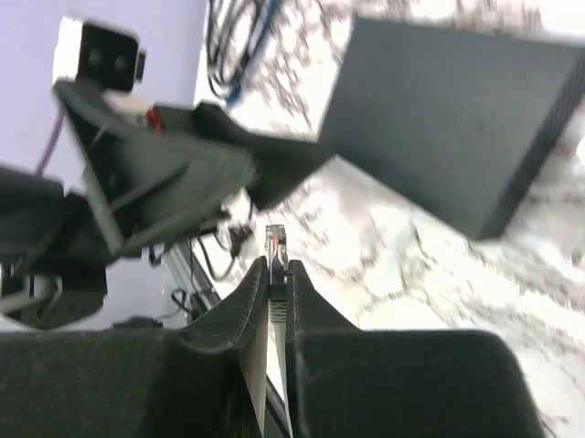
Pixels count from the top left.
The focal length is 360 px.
closer: point 153,64 or point 143,318	point 143,318
depth to point 292,291	0.11 metres
point 297,114 z-depth	0.36 metres
camera-nearest of point 195,327 and point 124,239	point 195,327
